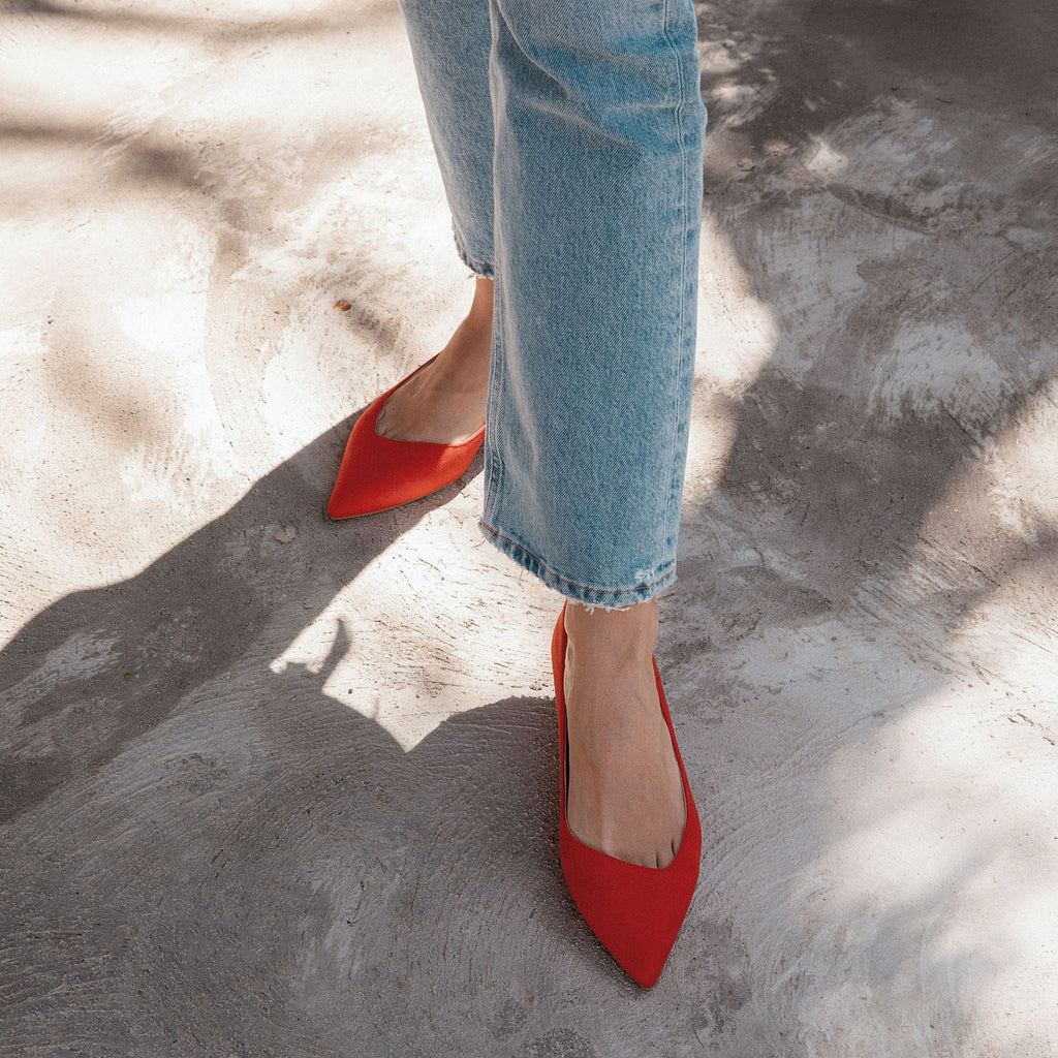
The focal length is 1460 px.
<question>Say the depth of the red pointed-toe flat near (621, 883). In centimetres, please.</question>
<answer>86.9</answer>
<question>Between the spot at pixel (721, 897) and the spot at pixel (246, 368), what's closest to the camera?</question>
<answer>spot at pixel (721, 897)</answer>
<question>What's the z-distance of the spot at pixel (643, 283) from the camera, in centimetres?</question>
<answer>73.1</answer>
<question>What depth does the camera see the spot at pixel (664, 200) at, in centimetres?</question>
<answer>72.0</answer>
<question>How far is the spot at pixel (664, 200) located from the red pointed-toe flat near (621, 883), in centimetres?</question>
<answer>40.3</answer>
